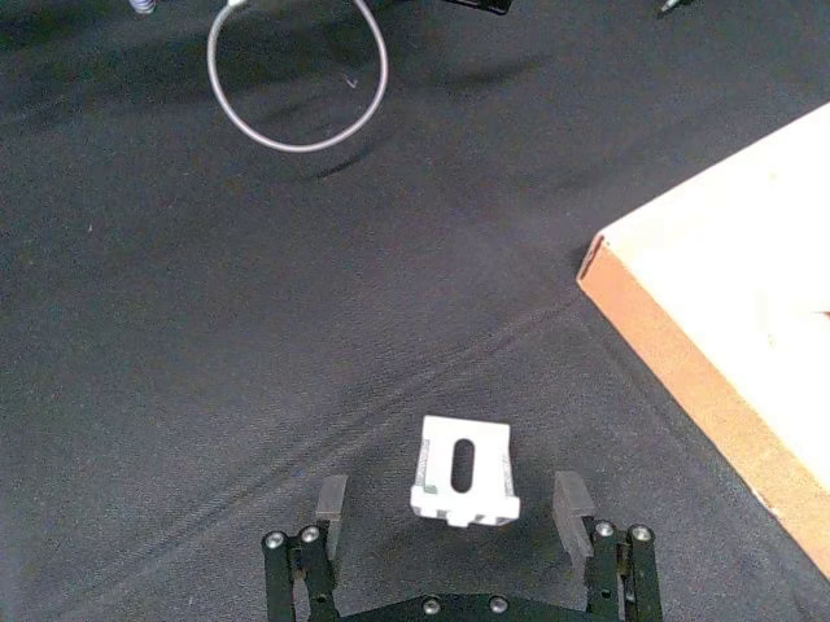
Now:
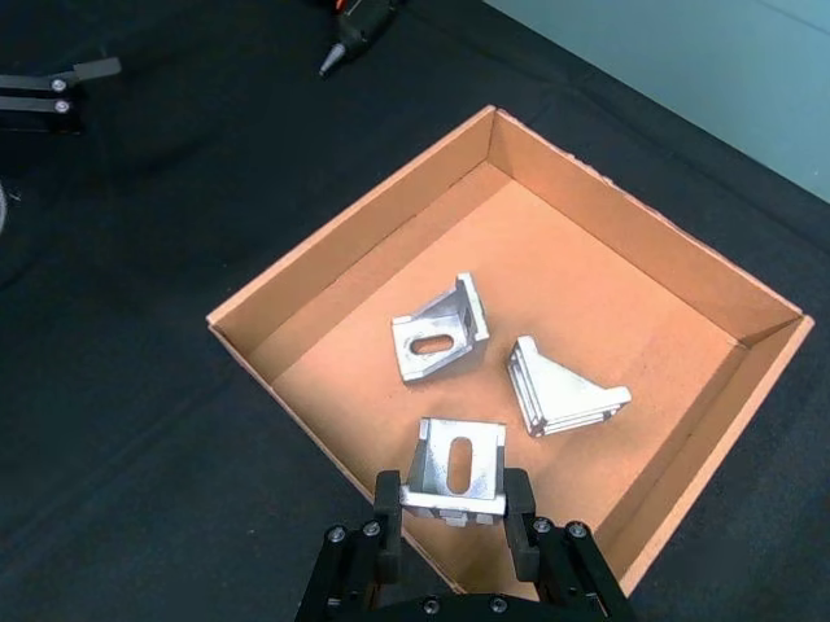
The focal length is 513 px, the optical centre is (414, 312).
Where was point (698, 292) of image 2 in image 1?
out of view
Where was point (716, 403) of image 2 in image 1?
out of view
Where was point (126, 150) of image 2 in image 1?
[456, 57]
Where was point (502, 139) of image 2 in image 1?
out of view
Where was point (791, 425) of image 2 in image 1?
out of view
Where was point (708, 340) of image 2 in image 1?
out of view
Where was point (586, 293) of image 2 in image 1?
out of view
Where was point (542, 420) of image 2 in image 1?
out of view
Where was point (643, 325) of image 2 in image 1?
out of view
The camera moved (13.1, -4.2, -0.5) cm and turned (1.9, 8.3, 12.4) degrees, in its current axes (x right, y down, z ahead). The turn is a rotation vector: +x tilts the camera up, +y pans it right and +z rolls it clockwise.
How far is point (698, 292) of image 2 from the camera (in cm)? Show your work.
Same point in image 1: out of view, so can't triangulate
Depth ≈ 27.2 cm
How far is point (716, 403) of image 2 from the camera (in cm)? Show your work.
Same point in image 1: out of view, so can't triangulate
Depth ≈ 24.6 cm
